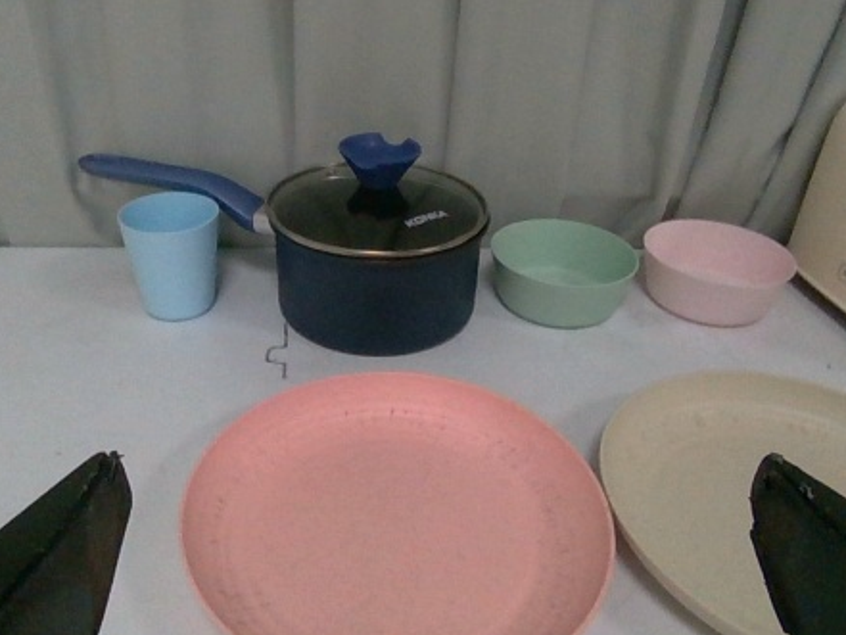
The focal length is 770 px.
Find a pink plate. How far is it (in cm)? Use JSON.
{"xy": [399, 538], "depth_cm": 42.5}
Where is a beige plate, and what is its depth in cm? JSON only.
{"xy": [685, 446], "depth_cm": 48.1}
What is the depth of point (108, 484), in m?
0.094
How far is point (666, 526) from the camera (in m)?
0.422
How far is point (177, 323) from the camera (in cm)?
60.7
